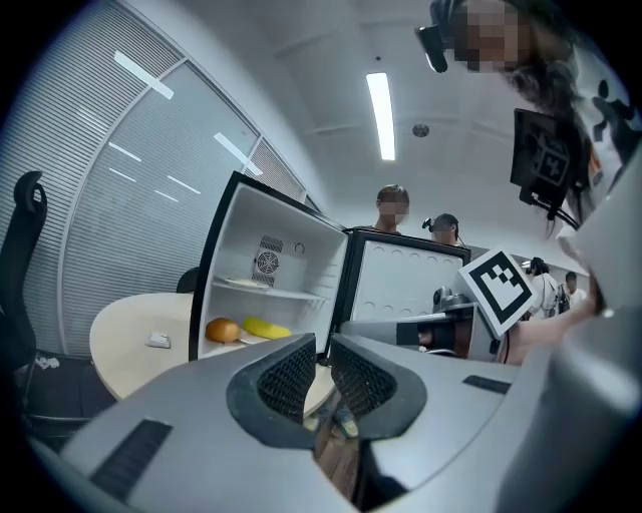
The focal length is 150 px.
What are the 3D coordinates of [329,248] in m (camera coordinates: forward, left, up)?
(0.561, -0.027, 0.031)

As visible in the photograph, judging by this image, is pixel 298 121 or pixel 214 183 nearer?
pixel 214 183

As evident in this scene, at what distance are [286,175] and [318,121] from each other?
120.6 centimetres

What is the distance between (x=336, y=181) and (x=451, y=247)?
322.3cm

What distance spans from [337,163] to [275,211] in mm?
3105

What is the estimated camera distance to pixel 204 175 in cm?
95.7

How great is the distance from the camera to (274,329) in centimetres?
44.0

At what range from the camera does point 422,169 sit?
248.5 cm

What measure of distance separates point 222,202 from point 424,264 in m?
0.58

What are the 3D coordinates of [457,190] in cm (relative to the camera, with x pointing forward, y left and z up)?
(217.8, -258.4, 127.3)

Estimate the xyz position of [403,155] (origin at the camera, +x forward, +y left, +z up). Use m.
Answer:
(2.313, -1.515, 1.899)

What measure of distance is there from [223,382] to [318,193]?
9.432 feet

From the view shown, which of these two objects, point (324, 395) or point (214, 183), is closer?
point (324, 395)

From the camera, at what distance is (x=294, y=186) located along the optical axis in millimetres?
2054

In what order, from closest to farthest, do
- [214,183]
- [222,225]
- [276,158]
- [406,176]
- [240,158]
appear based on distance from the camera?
[222,225] → [214,183] → [240,158] → [276,158] → [406,176]

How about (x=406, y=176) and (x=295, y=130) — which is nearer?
(x=295, y=130)

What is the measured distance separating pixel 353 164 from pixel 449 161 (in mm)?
1876

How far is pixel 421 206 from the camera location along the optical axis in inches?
96.47

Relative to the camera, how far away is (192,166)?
2.778 ft

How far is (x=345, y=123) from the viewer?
189.7 centimetres

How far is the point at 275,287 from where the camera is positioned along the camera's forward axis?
1.876 feet

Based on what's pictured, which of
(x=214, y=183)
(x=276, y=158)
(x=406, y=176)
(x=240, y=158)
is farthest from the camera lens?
(x=406, y=176)

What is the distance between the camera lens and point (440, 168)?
2.27 metres
